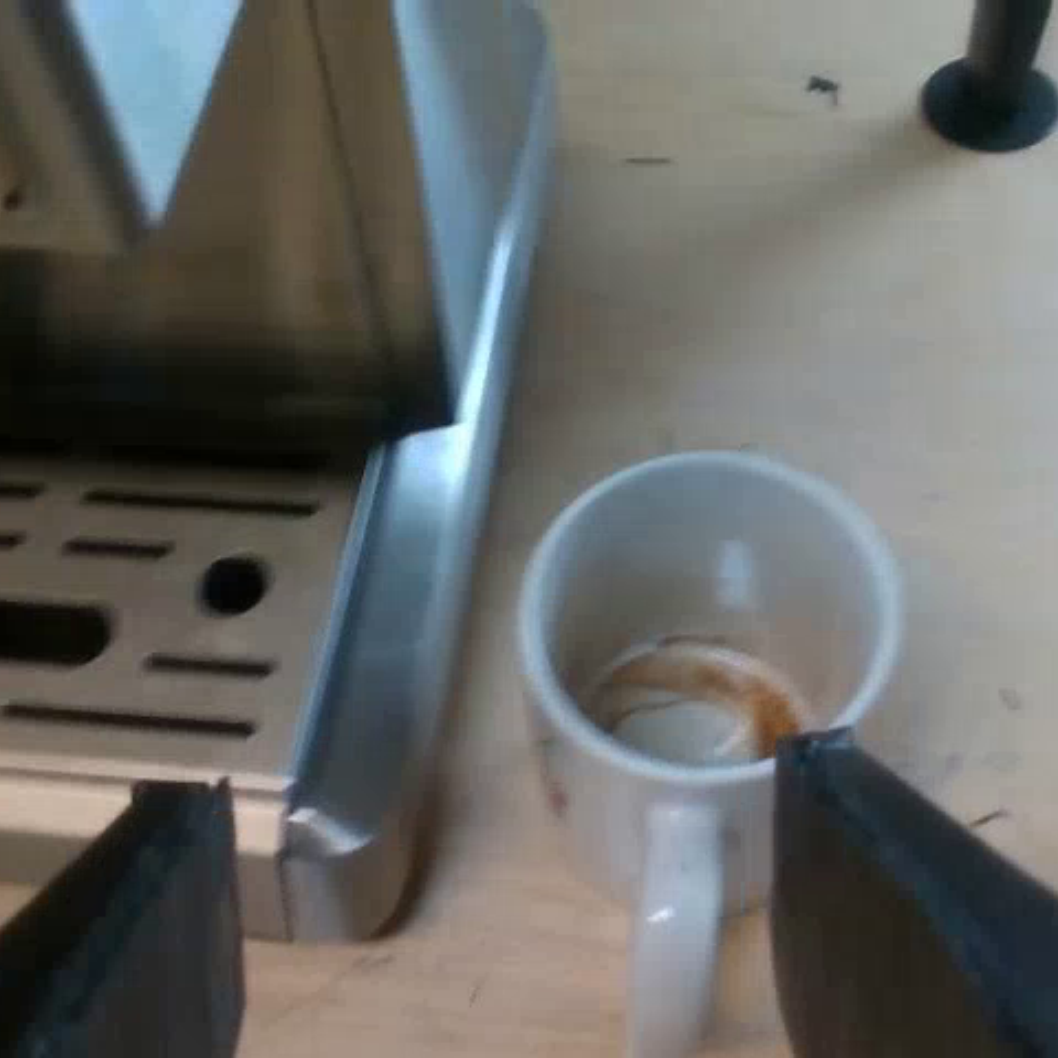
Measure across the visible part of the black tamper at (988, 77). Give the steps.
Physical size ≈ 4.2 cm
Edges: (931, 77), (1048, 77)
Apparent size = 1048 − 931 = 117 px
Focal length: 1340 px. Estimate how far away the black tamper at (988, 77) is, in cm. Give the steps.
Distance from the camera = focal length × physical size ÷ apparent size = 1340 × 4.2 ÷ 117 = 48.1 cm
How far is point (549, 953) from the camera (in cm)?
35.4
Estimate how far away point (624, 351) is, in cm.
46.0
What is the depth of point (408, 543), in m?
0.364
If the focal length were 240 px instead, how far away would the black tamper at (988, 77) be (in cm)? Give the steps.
Distance from the camera = focal length × physical size ÷ apparent size = 240 × 4.2 ÷ 117 = 8.6 cm
